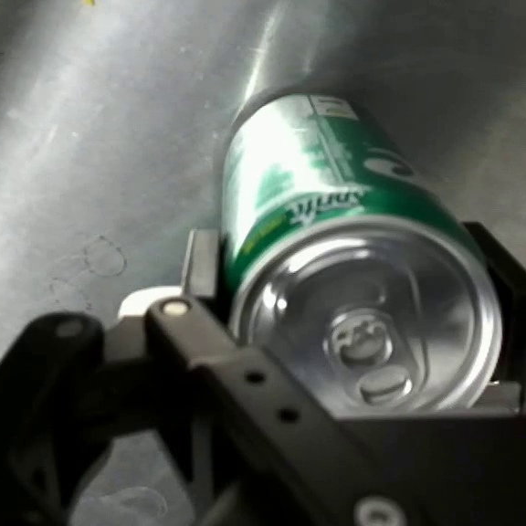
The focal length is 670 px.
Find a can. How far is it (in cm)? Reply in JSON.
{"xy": [355, 271], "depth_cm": 13.4}
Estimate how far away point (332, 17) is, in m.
0.208
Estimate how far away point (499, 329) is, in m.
0.133
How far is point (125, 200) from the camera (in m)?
0.239
